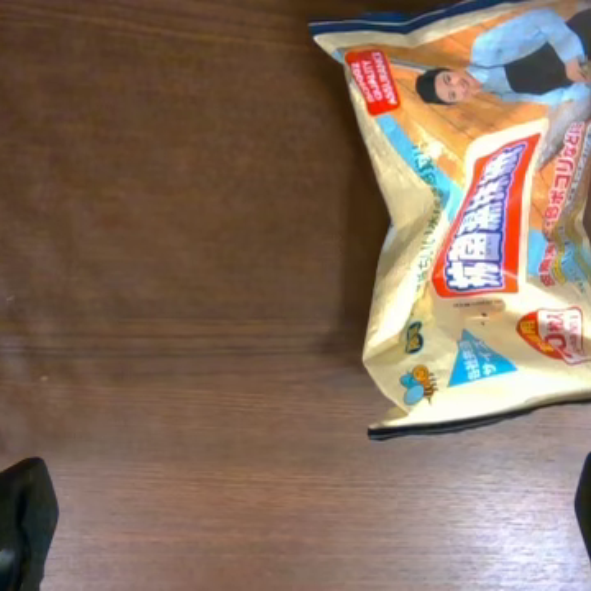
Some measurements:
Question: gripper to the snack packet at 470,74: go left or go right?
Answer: right

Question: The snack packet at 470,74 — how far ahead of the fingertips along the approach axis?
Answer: 17.3 centimetres

